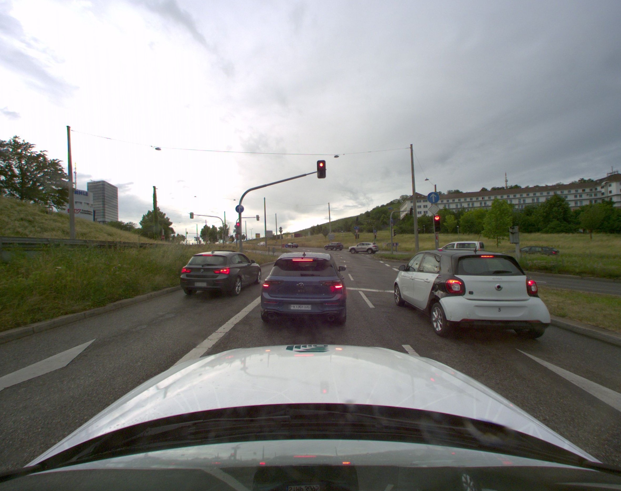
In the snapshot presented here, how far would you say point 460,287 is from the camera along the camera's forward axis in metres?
4.27

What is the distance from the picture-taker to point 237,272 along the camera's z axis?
8.25m

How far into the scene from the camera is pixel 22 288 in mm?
5044

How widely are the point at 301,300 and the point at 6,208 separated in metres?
36.1

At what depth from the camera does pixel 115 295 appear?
665 centimetres

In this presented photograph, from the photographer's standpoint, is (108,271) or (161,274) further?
(161,274)

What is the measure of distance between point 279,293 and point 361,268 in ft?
48.5

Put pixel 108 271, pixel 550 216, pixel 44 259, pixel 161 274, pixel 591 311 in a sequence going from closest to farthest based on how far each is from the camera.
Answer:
pixel 591 311
pixel 44 259
pixel 108 271
pixel 161 274
pixel 550 216

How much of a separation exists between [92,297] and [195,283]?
240 cm

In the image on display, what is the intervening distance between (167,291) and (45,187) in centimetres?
4430

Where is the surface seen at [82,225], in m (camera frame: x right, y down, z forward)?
(-28.87, -2.52, 31.52)

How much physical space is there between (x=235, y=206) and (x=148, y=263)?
9400 mm

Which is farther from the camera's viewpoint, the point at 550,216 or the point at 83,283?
the point at 550,216

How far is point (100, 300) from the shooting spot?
6098 mm

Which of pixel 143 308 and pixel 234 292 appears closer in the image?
pixel 143 308

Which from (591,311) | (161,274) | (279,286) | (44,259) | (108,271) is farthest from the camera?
(161,274)

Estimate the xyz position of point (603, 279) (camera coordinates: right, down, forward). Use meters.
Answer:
(15.08, 1.75, 13.60)

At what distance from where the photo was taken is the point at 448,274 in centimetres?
455

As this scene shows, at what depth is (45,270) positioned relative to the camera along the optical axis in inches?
227

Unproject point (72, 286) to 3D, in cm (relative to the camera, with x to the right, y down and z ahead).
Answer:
(-570, 97, 597)

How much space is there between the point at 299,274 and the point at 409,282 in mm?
2880

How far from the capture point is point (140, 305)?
22.2 feet

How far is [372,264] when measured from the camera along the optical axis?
21.5 m
